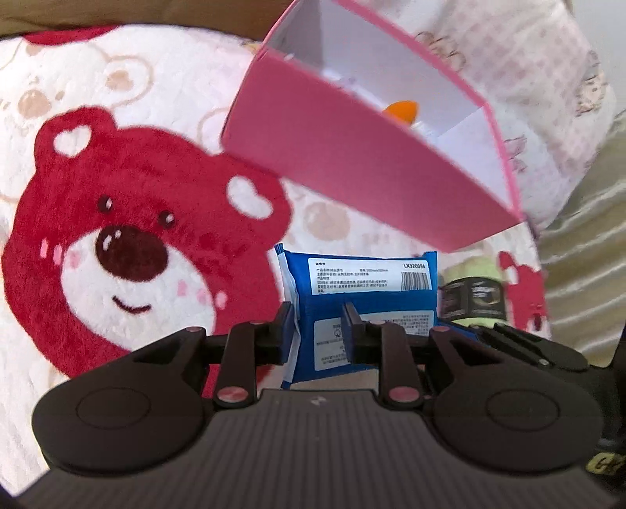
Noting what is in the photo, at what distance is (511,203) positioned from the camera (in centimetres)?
27.2

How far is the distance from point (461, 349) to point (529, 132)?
49.1 cm

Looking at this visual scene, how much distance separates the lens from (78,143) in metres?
0.172

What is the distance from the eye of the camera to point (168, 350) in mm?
78

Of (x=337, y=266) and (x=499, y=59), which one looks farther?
(x=499, y=59)

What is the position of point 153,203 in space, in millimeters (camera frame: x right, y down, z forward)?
(-120, -29, 192)

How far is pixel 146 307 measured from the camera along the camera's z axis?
0.163m

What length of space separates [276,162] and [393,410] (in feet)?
0.721

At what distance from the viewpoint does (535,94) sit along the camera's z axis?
330 mm

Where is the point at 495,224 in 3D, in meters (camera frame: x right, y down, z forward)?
(0.189, -0.019, 0.266)

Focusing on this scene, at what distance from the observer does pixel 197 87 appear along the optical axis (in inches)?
9.70

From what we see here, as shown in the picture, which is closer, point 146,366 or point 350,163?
point 146,366

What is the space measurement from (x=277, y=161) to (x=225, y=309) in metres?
0.129

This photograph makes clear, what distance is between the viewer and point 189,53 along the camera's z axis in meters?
0.252

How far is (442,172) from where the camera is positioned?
21.5 cm

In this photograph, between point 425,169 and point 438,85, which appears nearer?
point 425,169

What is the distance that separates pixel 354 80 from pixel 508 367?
0.399 m

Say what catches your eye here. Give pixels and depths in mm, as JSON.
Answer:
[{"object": "blanket", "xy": [157, 97], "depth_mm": 222}]
